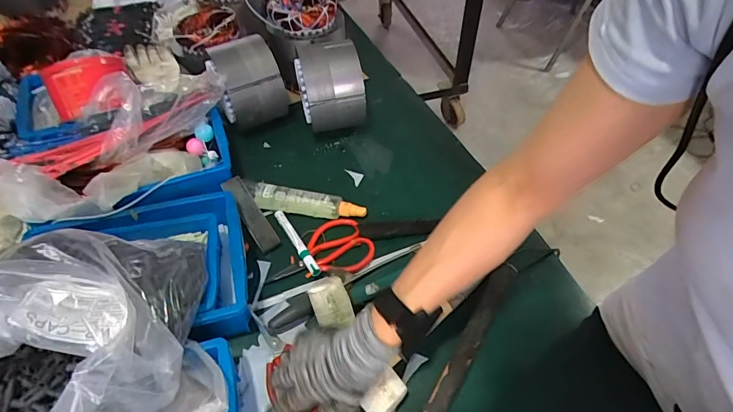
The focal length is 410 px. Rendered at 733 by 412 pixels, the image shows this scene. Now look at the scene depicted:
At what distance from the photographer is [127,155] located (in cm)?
60.4

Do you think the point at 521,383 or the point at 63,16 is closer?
the point at 521,383

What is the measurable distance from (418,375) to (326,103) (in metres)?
0.455

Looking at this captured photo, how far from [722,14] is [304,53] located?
0.603 metres

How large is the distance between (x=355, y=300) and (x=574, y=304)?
308 millimetres

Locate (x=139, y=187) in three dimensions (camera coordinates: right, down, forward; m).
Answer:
(-0.329, -0.026, 0.586)

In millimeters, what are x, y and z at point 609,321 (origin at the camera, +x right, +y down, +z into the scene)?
(312, 148, 520)

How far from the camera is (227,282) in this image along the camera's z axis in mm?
548

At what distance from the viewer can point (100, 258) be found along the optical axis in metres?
0.422

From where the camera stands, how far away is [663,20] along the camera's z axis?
22.7 centimetres

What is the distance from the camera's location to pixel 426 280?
0.394m

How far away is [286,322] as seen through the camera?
0.534 metres

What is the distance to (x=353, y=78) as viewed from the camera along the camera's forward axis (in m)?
0.715

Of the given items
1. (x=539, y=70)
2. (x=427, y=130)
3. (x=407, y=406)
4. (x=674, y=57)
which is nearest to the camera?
(x=674, y=57)

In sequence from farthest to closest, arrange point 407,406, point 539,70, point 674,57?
point 539,70 > point 407,406 > point 674,57

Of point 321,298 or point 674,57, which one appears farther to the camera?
point 321,298

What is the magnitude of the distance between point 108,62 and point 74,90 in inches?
2.71

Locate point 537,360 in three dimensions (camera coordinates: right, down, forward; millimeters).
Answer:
(224, 203, 531)

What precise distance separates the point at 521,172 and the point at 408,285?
15.1 centimetres

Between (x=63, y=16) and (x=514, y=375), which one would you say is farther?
(x=63, y=16)

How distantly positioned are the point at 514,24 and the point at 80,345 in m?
2.560

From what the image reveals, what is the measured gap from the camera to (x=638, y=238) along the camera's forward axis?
1440 mm

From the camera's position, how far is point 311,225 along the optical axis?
2.124ft
